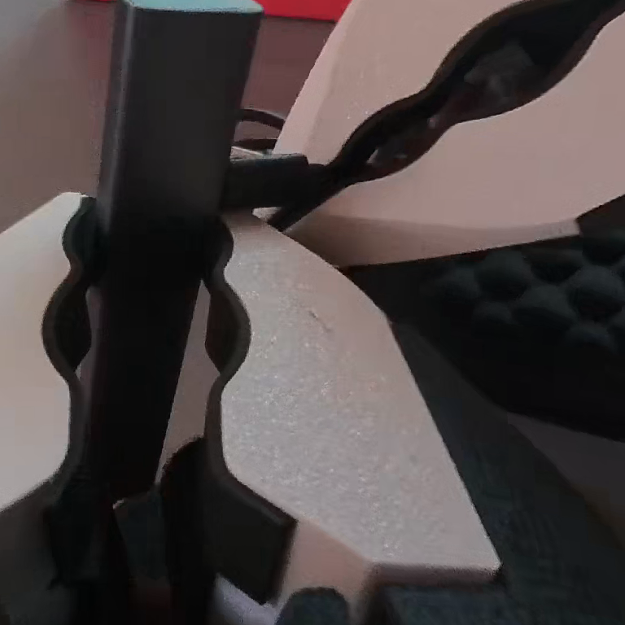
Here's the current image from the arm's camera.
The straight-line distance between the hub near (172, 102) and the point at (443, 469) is 6 centimeters.
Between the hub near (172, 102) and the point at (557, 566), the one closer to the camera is the point at (557, 566).
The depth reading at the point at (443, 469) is 8 centimeters.
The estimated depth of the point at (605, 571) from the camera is 7 centimeters.
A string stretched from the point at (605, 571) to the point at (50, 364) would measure 6 centimeters.
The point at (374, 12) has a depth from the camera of 12 centimeters.
